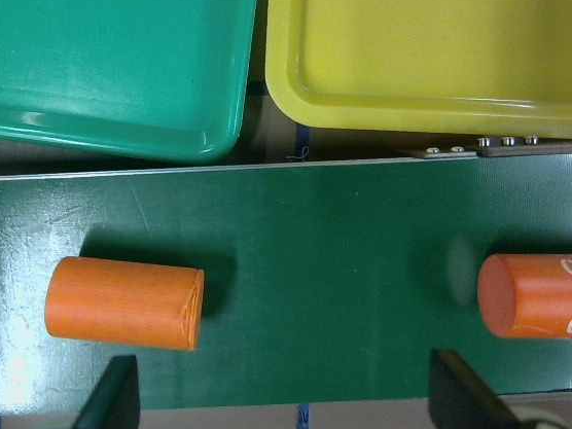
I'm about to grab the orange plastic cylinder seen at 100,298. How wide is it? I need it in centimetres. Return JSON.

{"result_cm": 4.4}

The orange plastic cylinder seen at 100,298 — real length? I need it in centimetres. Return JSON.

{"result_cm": 8.2}

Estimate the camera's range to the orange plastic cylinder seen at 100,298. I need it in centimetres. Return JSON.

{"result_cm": 25.7}

